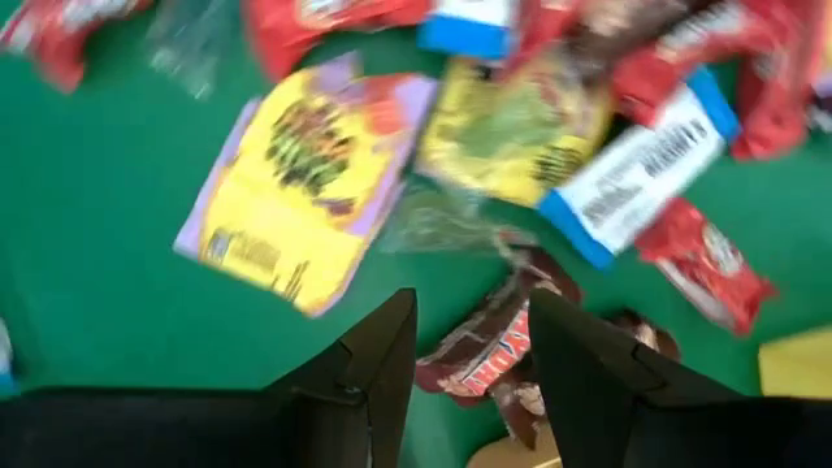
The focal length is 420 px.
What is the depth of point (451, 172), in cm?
19.4
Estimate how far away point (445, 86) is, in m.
0.19
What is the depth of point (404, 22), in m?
0.17
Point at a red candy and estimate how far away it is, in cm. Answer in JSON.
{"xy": [680, 245], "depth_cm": 19.0}
